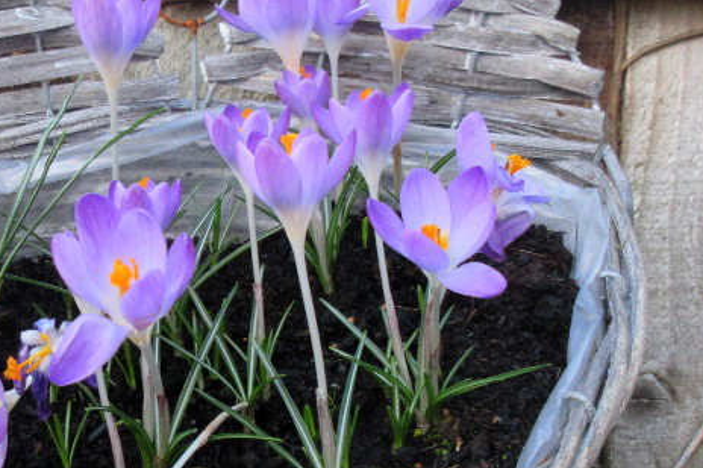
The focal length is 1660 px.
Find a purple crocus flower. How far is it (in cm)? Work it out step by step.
Pixel: (499, 184)
Edges: (471, 112), (518, 237)
Apparent size = √((518 - 471)² + (237 - 112)²) = 134 px
True size ≈ 4.7 cm
Distance = focal length · true size / apparent size = 1660 · 4.7 / 134 = 58.2 cm
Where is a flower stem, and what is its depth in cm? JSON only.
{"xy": [320, 376], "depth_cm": 54.9}
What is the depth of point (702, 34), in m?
0.745
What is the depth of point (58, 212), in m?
0.720
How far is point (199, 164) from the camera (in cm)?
71.1
